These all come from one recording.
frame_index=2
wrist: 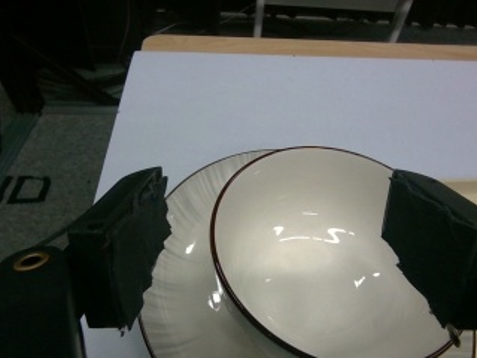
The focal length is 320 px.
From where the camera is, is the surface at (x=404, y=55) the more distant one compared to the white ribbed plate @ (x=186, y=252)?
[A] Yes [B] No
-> A
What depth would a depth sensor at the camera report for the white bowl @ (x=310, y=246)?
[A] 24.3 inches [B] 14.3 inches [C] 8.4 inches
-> C
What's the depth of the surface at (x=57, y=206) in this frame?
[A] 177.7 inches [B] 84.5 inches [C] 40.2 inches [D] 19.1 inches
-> C
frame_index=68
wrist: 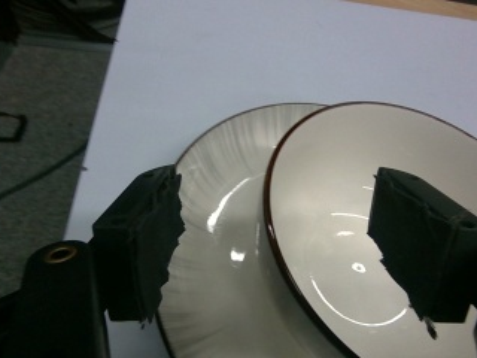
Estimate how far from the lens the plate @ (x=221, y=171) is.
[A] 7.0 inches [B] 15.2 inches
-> A
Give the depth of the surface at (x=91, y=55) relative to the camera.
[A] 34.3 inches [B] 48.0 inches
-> B
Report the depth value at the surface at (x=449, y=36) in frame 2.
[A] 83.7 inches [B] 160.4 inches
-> A
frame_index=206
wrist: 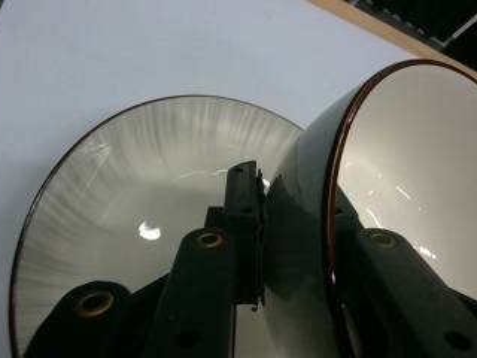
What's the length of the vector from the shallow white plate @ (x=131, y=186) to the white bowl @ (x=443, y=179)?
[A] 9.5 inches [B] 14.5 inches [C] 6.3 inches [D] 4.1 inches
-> C
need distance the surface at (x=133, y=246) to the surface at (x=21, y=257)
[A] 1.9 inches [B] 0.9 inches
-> A
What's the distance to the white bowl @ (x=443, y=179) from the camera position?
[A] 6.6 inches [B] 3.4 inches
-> A
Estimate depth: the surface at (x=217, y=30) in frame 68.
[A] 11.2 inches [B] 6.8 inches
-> A
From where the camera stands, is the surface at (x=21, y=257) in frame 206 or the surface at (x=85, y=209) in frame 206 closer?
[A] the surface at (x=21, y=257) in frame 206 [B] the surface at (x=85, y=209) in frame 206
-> A
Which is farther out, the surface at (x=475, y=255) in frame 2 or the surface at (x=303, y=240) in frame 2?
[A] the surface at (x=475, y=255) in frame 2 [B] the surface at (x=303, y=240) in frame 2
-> B
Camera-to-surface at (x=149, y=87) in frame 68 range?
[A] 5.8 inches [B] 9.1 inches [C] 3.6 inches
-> B
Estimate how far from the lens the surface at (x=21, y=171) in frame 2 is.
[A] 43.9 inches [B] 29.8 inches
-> A
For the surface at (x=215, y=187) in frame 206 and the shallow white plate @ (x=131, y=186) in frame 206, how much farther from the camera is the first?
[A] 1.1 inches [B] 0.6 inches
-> A
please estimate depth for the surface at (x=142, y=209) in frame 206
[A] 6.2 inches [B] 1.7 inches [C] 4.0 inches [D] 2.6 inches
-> A
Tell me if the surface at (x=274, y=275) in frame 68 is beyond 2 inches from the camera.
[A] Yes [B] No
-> A
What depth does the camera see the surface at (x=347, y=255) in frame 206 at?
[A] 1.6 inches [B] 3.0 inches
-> B
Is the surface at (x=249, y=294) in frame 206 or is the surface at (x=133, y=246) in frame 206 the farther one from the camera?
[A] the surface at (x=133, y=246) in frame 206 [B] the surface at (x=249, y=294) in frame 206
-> A
